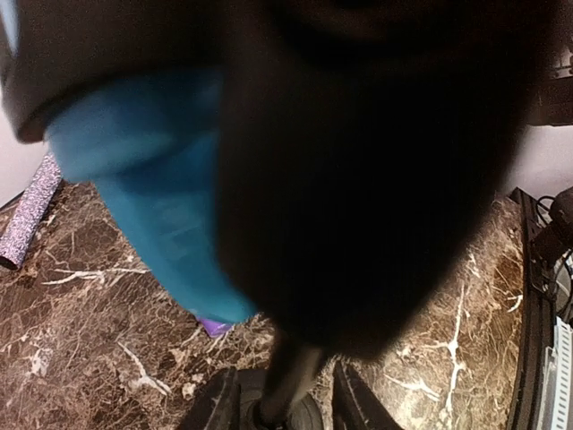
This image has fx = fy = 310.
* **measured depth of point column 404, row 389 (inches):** 10.3
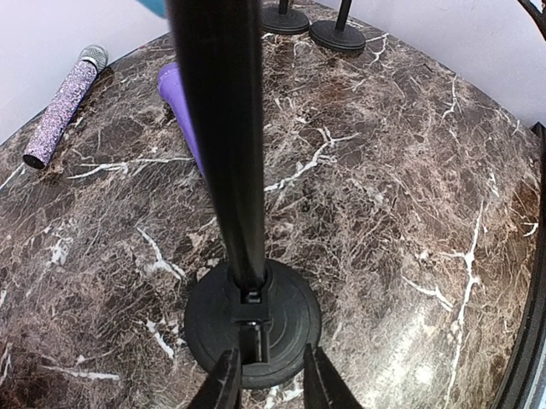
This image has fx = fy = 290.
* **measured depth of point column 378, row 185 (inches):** 12.5
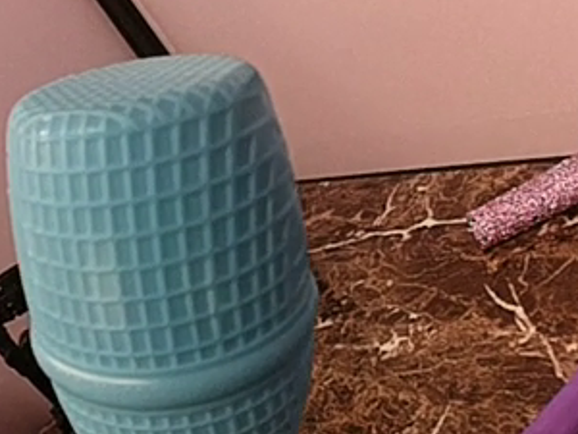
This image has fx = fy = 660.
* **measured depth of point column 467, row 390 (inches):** 18.4
